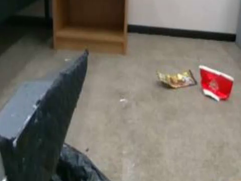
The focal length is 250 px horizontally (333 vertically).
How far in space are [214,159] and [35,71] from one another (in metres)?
0.847

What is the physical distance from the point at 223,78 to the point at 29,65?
0.911 meters

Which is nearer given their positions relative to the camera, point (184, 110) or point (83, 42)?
point (184, 110)

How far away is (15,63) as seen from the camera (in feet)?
4.171

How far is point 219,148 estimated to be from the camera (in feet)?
2.616

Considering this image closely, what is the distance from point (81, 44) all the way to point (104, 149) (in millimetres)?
743

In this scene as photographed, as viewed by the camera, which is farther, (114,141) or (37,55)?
(37,55)

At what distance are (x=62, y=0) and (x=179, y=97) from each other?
0.840 m

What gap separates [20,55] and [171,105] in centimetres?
80.5

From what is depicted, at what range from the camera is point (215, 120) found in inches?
36.45

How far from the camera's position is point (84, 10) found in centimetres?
167.7

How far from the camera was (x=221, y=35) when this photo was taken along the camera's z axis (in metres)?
1.744

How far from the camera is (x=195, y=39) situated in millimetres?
1750

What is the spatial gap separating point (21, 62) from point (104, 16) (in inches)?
23.64

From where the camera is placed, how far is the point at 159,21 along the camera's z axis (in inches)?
68.80

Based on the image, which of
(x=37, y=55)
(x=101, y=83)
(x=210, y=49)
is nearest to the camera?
(x=101, y=83)

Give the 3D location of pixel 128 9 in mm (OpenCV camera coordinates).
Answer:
(62, -430, 1742)

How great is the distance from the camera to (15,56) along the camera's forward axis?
4.431 ft

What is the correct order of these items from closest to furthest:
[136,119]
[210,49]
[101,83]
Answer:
[136,119], [101,83], [210,49]

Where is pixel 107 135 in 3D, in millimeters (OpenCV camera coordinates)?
(-38, 111, 852)

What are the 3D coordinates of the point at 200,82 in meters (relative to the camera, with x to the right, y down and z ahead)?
(0.403, -0.029, 1.189)

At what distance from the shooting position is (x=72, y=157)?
31.5 cm

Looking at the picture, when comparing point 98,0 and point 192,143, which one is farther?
point 98,0
